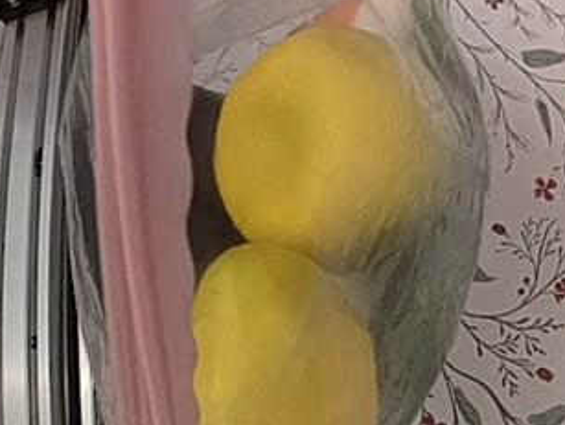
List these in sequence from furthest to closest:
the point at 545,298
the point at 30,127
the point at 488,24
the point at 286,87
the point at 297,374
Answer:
the point at 30,127
the point at 488,24
the point at 545,298
the point at 286,87
the point at 297,374

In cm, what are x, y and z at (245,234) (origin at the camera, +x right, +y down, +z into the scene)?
(-1.0, 0.6, 17.6)

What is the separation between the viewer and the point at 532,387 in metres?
0.304

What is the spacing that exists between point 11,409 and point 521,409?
1.015 feet

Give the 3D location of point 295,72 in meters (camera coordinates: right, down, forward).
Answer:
(0.004, -0.038, 0.170)

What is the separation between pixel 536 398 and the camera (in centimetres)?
30.2

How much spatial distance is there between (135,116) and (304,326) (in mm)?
89

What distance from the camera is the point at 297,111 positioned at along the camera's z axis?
16.9cm

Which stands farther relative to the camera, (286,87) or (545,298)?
(545,298)

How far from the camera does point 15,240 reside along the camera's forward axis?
0.404 metres

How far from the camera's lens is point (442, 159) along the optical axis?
0.172 m

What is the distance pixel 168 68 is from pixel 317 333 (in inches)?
3.67

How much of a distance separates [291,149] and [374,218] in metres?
0.029

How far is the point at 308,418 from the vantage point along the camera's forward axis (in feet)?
0.499

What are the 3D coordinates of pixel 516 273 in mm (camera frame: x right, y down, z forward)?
(126, 33, 323)

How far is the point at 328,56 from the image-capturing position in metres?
0.169

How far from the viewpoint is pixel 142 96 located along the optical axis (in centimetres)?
7.8

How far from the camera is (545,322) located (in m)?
0.312

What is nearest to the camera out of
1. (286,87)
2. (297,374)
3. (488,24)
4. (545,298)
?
(297,374)

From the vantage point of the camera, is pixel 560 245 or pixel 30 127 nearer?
pixel 560 245

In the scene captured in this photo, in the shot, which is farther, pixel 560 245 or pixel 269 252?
pixel 560 245

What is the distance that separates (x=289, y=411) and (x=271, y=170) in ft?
0.214

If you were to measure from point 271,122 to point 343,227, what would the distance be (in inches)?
1.39
